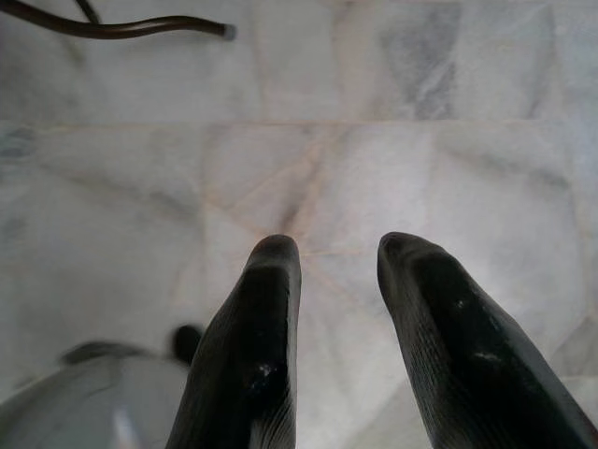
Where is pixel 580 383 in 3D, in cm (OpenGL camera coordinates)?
(49.4, -28.7, -66.3)

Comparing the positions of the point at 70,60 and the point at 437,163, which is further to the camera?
the point at 70,60

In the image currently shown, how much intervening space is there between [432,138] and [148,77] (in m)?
0.602

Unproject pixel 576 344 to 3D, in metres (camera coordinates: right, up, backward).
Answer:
(0.494, -0.222, -0.672)

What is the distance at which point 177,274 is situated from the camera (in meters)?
0.665

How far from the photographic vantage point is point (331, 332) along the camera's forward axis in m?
0.655

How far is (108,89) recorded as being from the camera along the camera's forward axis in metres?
0.825

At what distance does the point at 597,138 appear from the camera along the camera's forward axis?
76.1 cm

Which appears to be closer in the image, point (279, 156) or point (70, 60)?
point (279, 156)

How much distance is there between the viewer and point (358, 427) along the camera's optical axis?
0.630 meters

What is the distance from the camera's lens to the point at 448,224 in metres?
0.696

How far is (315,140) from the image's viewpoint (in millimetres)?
713

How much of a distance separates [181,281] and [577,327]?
28.14 inches

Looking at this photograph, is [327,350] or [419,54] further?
[419,54]

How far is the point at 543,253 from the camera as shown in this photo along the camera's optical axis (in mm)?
697

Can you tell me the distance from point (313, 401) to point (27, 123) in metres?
0.850

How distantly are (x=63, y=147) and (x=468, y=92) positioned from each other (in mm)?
862

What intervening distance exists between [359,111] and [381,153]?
0.094 m

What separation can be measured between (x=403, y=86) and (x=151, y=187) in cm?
52.3

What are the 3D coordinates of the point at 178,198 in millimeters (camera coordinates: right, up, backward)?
(-223, 40, -691)

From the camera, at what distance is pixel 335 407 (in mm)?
635
